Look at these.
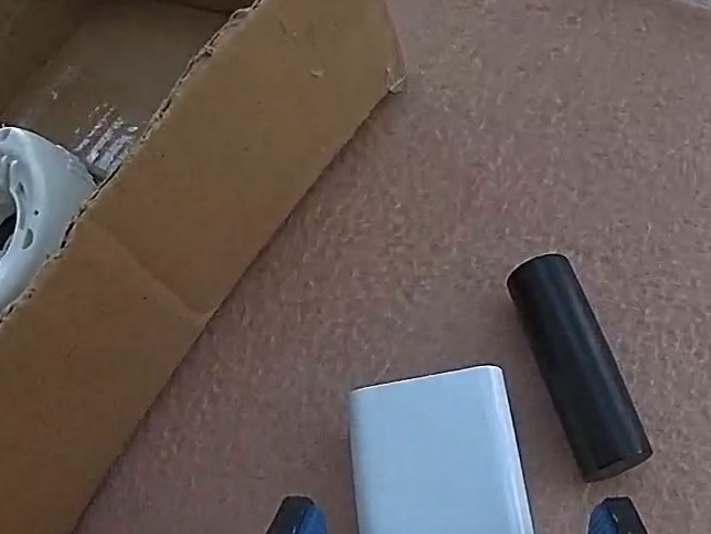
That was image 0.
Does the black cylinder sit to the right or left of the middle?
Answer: right
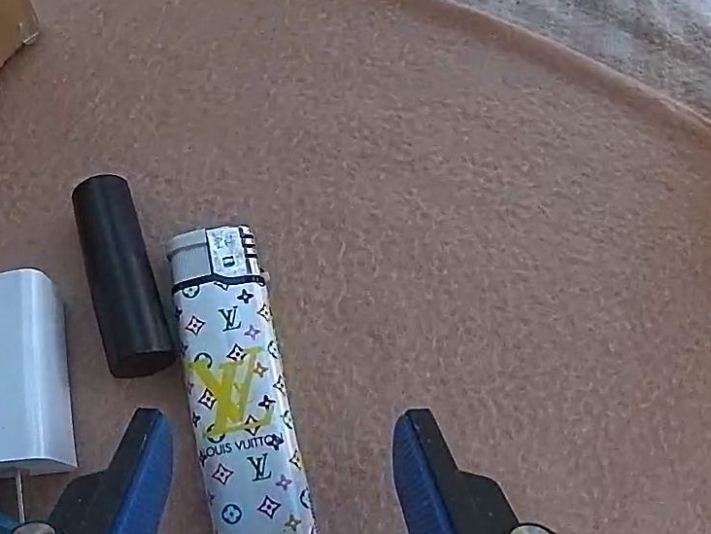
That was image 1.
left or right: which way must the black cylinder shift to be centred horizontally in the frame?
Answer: right
